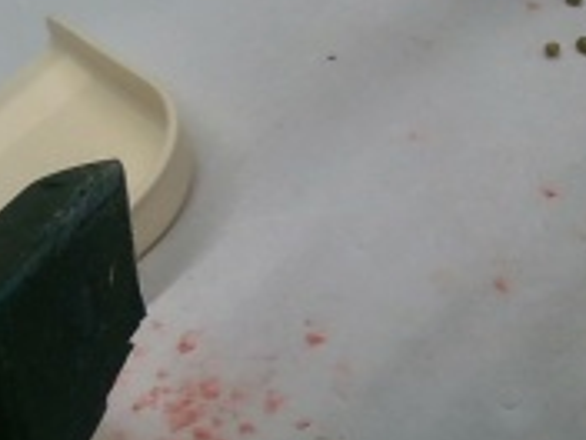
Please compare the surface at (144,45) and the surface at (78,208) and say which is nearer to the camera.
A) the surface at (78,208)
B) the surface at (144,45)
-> A) the surface at (78,208)
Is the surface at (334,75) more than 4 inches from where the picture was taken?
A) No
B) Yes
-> B) Yes
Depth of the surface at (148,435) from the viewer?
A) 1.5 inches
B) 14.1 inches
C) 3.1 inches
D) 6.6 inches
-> D) 6.6 inches
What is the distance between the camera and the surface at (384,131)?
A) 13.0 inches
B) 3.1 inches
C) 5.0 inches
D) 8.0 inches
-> D) 8.0 inches
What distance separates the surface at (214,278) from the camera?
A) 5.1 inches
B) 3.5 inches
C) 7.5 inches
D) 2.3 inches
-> C) 7.5 inches
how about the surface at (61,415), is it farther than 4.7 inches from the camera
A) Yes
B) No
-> B) No
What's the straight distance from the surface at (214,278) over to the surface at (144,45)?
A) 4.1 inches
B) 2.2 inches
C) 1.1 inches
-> A) 4.1 inches
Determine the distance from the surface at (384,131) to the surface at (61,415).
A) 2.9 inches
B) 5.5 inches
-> B) 5.5 inches
